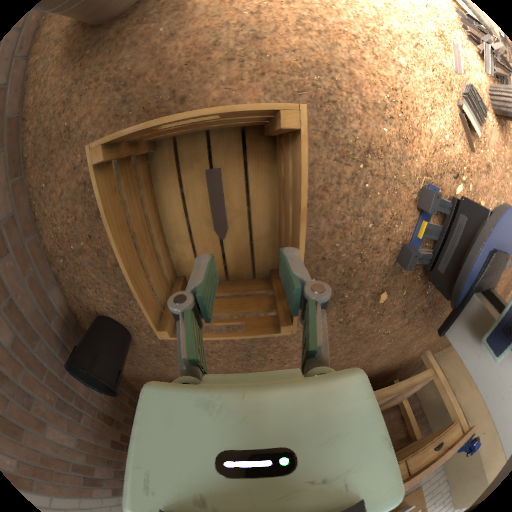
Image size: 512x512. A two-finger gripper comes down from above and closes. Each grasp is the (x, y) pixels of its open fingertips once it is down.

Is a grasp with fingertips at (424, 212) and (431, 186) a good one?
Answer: Yes

